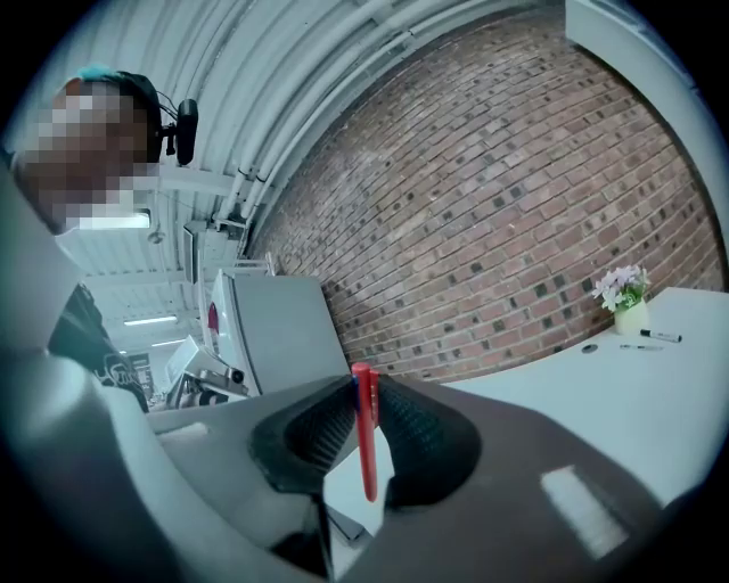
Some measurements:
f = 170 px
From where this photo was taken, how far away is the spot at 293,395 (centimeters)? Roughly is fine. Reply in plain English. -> Around 8 cm.
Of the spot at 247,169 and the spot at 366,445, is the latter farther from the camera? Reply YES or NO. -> NO.
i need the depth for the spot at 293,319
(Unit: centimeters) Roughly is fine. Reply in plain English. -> I'd estimate 80 cm.
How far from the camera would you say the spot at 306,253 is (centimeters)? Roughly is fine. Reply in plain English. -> 120 cm.
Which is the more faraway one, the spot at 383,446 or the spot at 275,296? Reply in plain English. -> The spot at 275,296 is more distant.
